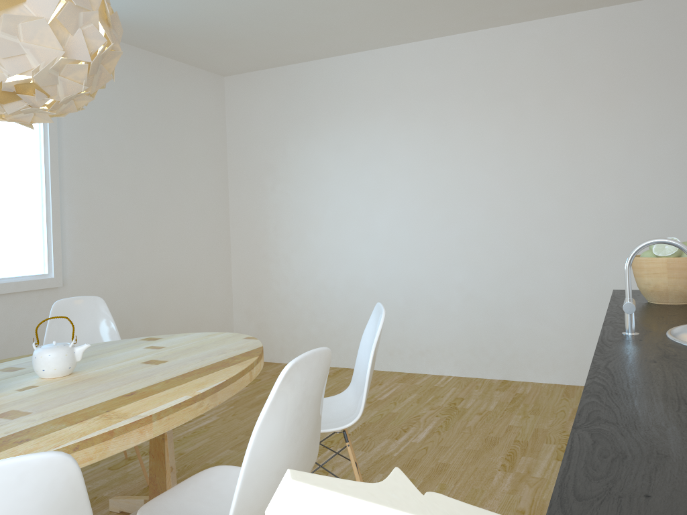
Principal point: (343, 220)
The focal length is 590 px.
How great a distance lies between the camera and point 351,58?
5.09 meters

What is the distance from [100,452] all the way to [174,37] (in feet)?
12.0

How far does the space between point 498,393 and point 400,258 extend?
51.9 inches

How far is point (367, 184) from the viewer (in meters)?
5.03

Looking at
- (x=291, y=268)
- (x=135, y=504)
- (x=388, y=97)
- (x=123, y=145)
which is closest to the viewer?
(x=135, y=504)

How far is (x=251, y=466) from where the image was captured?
141cm

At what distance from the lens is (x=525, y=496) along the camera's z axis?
2.61 metres

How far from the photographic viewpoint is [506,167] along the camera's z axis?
178 inches

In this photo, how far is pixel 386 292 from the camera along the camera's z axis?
4.96 m

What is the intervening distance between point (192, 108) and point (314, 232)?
1.54 m

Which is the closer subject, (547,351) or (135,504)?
(135,504)

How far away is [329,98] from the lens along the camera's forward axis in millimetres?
5187

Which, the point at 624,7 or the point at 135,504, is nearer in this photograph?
the point at 135,504

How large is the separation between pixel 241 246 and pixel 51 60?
13.0ft

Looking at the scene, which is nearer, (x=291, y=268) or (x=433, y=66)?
(x=433, y=66)

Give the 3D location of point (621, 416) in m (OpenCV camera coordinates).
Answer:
(0.37, 0.26, 0.79)

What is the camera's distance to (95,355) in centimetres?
247

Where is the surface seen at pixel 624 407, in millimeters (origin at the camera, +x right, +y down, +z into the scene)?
(391, 261, 827)

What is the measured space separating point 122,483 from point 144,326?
183cm

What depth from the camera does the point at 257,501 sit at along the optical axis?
1.45 metres

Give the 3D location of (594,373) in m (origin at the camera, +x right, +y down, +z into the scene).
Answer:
(0.43, 0.26, 1.01)

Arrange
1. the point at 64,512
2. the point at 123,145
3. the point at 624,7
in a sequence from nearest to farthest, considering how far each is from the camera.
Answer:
the point at 64,512
the point at 624,7
the point at 123,145

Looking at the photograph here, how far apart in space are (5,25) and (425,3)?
2.95 meters
